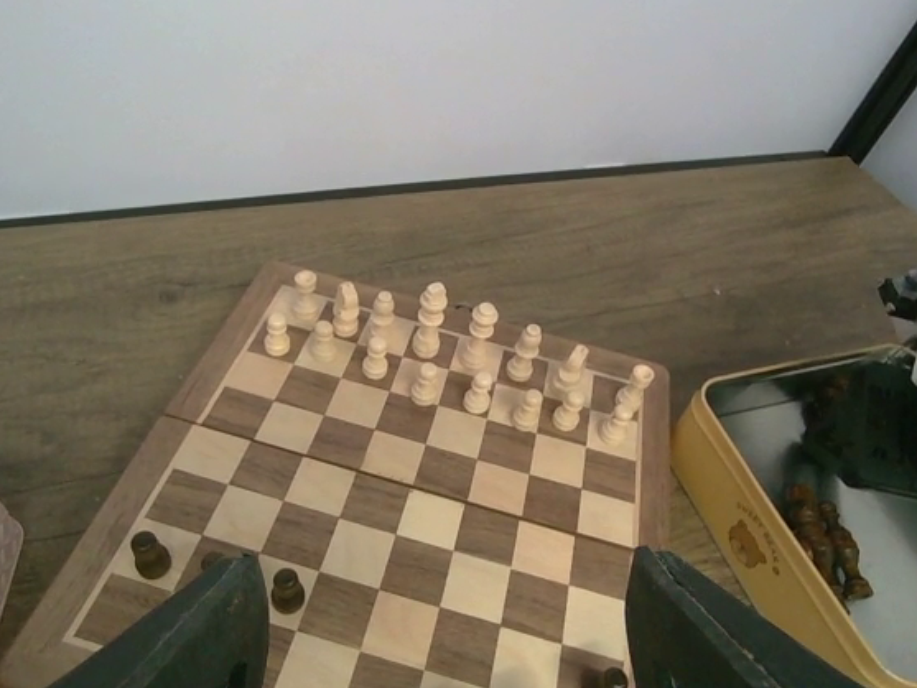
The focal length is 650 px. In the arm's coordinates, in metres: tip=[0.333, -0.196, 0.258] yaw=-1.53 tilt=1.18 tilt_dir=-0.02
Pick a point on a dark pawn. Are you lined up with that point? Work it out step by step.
Dark pawn: pixel (150, 553)
Going straight down, the gripper lands: below the image
Gap right in the image ~ -0.106 m
Gap up in the image ~ 0.092 m
Image right, in the arm's axes = (cos(yaw), sin(yaw)) = (cos(-1.53), sin(-1.53)) = (0.041, -0.999)
Image up, in the arm's axes = (-sin(yaw), cos(yaw)) = (0.999, 0.041)
Move = gap right * image right + gap up * image up = -0.106 * (0.041, -0.999) + 0.092 * (0.999, 0.041) = (0.088, 0.110) m
New position = tip + move = (0.333, -0.196) + (0.088, 0.110) = (0.421, -0.086) m
Length of the move = sqrt(0.088**2 + 0.110**2) = 0.141 m
Lined up (within 0.02 m)? 0.141 >= 0.02, so no
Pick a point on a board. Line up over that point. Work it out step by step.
Board: pixel (458, 542)
Going straight down, the gripper lands: below the image
Gap right in the image ~ 0.038 m
Gap up in the image ~ 0.118 m
Image right, in the arm's axes = (cos(yaw), sin(yaw)) = (cos(-1.53), sin(-1.53)) = (0.041, -0.999)
Image up, in the arm's axes = (-sin(yaw), cos(yaw)) = (0.999, 0.041)
Move = gap right * image right + gap up * image up = 0.038 * (0.041, -0.999) + 0.118 * (0.999, 0.041) = (0.119, -0.033) m
New position = tip + move = (0.333, -0.196) + (0.119, -0.033) = (0.452, -0.229) m
Length of the move = sqrt(0.119**2 + (-0.033)**2) = 0.123 m
Lined up to begin with (within 0.02 m)? 0.123 >= 0.02, so no
